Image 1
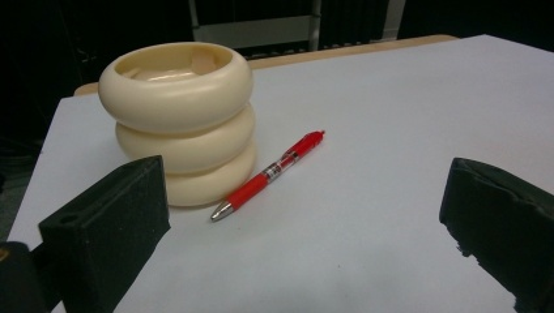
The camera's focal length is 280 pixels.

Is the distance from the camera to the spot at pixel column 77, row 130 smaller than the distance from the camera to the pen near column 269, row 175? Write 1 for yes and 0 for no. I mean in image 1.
0
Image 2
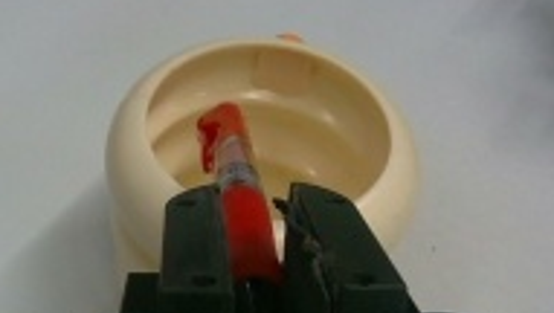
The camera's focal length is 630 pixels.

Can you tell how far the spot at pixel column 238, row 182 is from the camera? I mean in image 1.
Roughly 221 mm from the viewpoint.
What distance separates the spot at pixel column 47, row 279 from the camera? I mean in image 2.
It's 262 mm away.
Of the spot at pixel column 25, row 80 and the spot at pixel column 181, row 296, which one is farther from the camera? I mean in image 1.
the spot at pixel column 25, row 80
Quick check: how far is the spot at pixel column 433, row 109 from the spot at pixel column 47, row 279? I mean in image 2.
roughly 229 mm
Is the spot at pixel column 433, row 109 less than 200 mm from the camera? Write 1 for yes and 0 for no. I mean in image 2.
0
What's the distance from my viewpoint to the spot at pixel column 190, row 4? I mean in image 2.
Roughly 403 mm from the viewpoint.
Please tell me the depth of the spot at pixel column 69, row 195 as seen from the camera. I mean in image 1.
Around 231 mm.
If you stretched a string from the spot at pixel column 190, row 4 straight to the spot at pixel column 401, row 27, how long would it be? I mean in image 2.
I get 133 mm.
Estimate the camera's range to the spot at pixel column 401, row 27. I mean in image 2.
The camera is 415 mm from the spot at pixel column 401, row 27.
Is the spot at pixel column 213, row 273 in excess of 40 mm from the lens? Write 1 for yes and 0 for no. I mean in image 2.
1
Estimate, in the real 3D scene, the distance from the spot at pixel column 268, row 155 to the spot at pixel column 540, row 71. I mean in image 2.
roughly 219 mm
